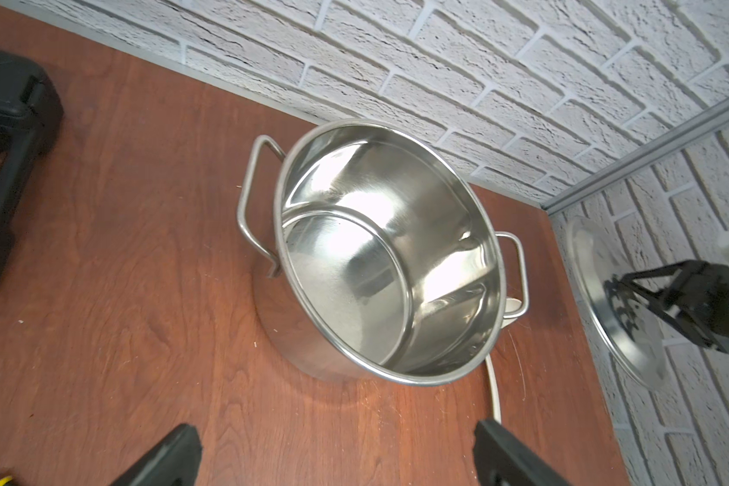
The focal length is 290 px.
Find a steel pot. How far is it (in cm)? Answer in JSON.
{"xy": [381, 291], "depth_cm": 43.8}
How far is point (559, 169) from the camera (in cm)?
67.0
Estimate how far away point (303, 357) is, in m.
0.31
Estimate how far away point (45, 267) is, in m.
0.28
